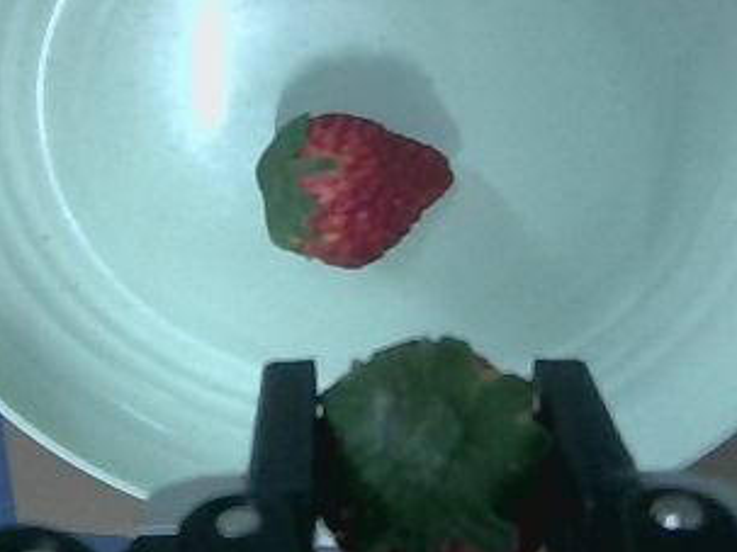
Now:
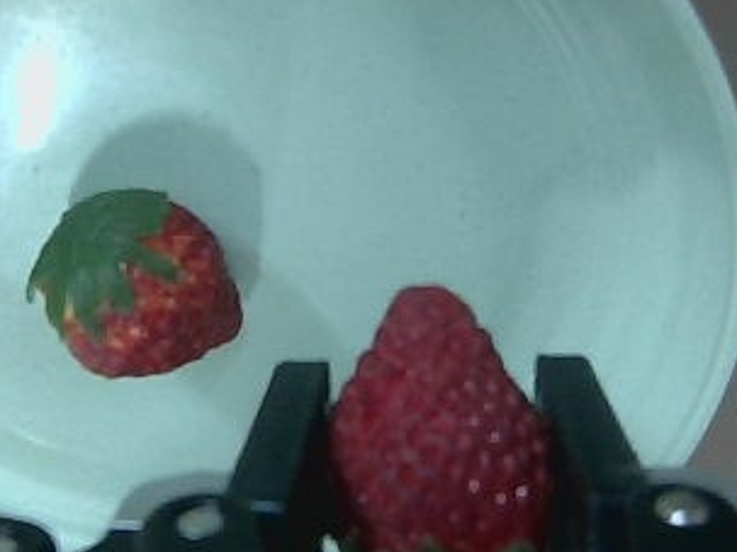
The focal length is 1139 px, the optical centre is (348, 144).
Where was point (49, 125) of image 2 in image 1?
[253, 63]
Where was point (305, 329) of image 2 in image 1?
[490, 214]
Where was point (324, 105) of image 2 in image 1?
[481, 16]
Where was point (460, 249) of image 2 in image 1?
[617, 128]
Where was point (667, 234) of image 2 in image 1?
out of view
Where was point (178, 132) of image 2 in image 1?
[360, 56]
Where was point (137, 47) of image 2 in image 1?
out of view
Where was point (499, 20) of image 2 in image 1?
out of view
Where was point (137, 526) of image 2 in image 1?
on the gripper
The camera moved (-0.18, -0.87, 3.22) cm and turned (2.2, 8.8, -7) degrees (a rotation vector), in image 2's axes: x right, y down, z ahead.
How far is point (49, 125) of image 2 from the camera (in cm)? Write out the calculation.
In image 1: (253, 63)
Lens distortion: small
Corrected for the turn = (253, 63) rotated by (-2.2, -8.8, 7) degrees = (82, 83)
Disparity in y = 83 - 125 = -42 px
Pixels from centre = 83 - 144 = -61 px
Depth = (focal length * move down - pixels from centre * move ahead) / disparity = (1139 * (-0.87) - (-61) * 3.22) / (-42) = (-990.93 - (-196.42)) / (-42) = -794.51 / (-42) = 18.9 cm
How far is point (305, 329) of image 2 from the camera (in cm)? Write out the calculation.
In image 1: (490, 214)
Lens distortion: small
Corrected for the turn = (490, 214) rotated by (-2.2, -8.8, 7) degrees = (303, 263)
Disparity in y = 263 - 329 = -66 px
Pixels from centre = 263 - 144 = 119 px
Depth = (focal length * move down - pixels from centre * move ahead) / disparity = (1139 * (-0.87) - 119 * 3.22) / (-66) = (-990.93 - 383.18) / (-66) = -1374.11 / (-66) = 20.8 cm
